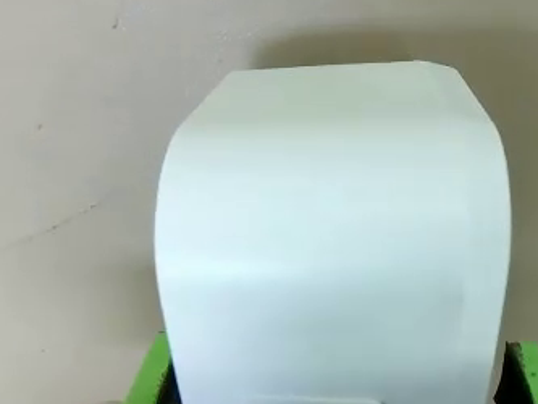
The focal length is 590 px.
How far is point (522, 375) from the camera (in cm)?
11.5
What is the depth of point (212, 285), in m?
0.08
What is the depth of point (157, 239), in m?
0.08
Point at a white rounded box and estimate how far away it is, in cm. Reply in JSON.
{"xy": [335, 257], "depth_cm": 7.5}
